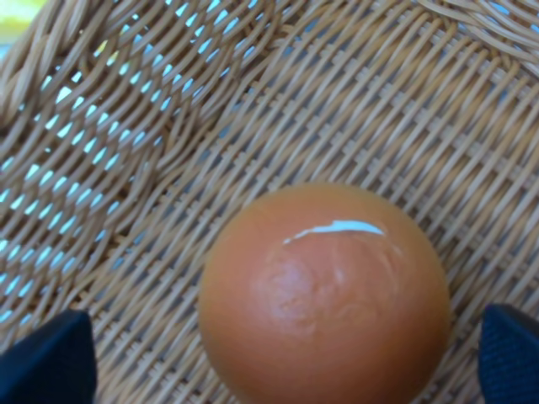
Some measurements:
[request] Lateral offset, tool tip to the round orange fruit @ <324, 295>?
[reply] right by 0.3 inches
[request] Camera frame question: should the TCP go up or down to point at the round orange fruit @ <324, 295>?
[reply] up
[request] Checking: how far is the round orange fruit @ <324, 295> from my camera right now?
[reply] roughly 4.4 inches
